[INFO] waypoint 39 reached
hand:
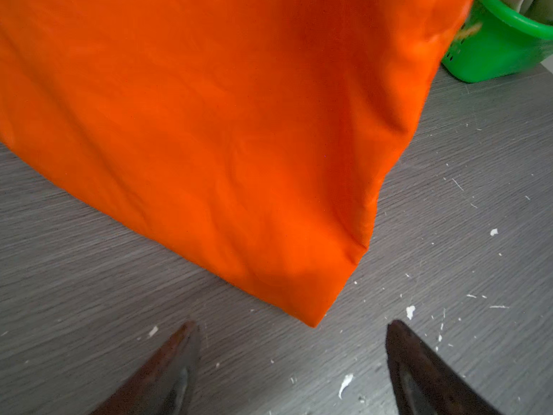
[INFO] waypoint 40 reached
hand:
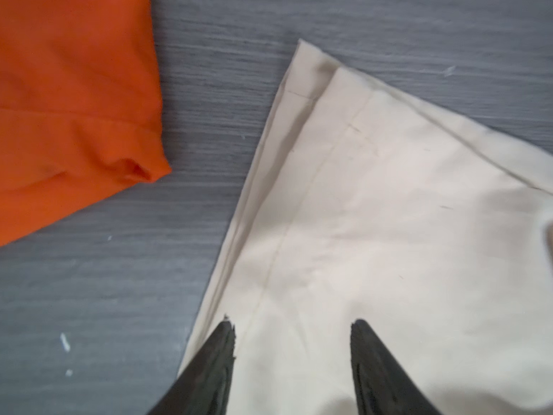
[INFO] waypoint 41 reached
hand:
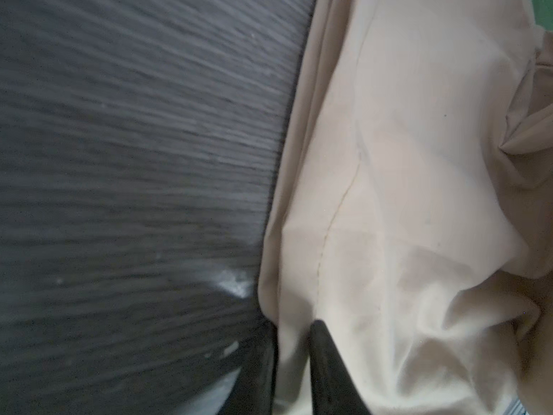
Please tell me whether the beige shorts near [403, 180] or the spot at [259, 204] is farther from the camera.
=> The beige shorts near [403, 180]
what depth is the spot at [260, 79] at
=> Roughly 3.0 inches
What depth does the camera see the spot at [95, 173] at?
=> Roughly 2.4 inches
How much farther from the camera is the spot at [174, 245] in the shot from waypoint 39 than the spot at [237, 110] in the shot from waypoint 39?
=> Roughly 2.0 inches
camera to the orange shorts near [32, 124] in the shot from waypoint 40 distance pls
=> Roughly 3.9 inches
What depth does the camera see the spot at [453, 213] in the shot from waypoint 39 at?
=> Roughly 9.5 inches
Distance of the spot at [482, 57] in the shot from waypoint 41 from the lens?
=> Roughly 5.1 inches
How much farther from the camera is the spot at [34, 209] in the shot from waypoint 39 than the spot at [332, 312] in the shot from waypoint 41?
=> 3.1 inches
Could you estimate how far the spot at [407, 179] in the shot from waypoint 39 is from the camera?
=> Roughly 9.8 inches
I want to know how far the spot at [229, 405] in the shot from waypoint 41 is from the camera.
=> Roughly 2.3 inches
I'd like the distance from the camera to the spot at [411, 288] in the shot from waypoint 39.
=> Roughly 7.9 inches
